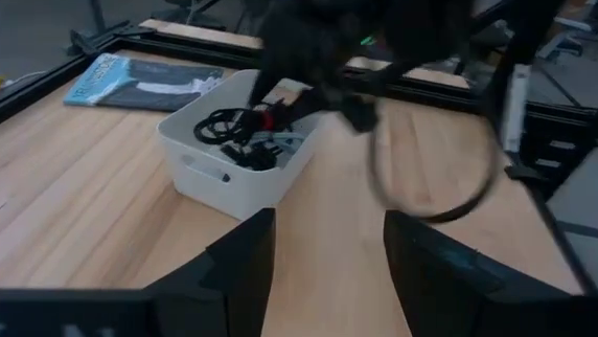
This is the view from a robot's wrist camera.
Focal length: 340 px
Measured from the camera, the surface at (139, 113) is 51.3 centimeters away.
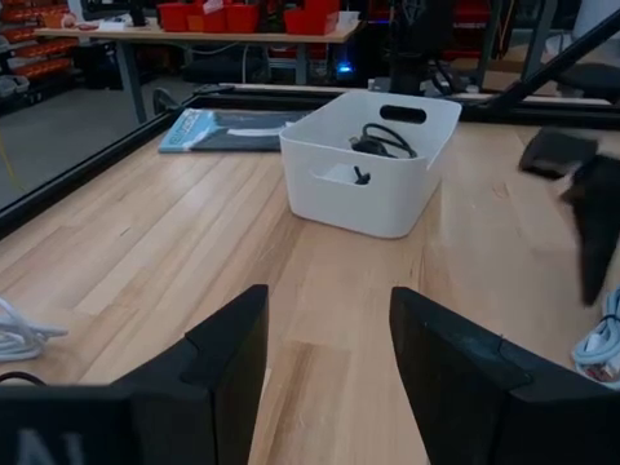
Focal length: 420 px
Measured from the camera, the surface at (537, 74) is 65.0 centimeters away.
